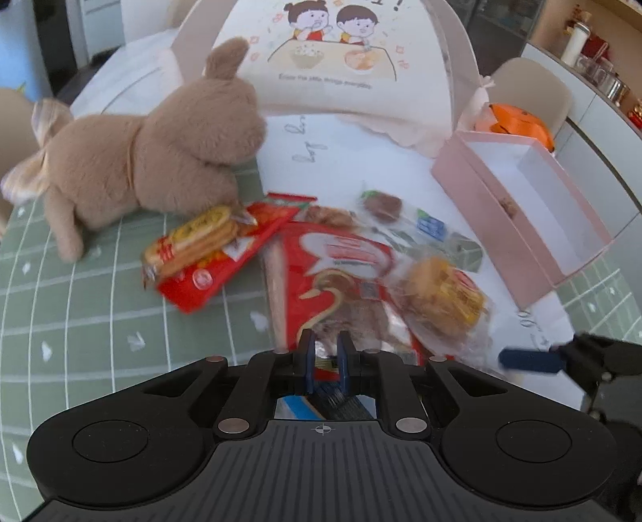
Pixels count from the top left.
Tell which is farther away: the surface at <354, 197> or the surface at <110, 261>.
Answer: the surface at <354, 197>
Estimate the extra distance from the camera to the surface at <305, 40> compared with the surface at <146, 164>. (Unit: centimetres)
Answer: about 11.5cm
Is the camera closer to the surface at <336, 219> than to the surface at <512, 191>? Reply YES or NO.
Answer: YES
distance from camera to the surface at <95, 265>? (Unit: centimetres)
Answer: about 21.5cm
So how far is the surface at <146, 164> from the surface at <354, 197>? (Unit: centimetres)
Answer: about 19.9cm
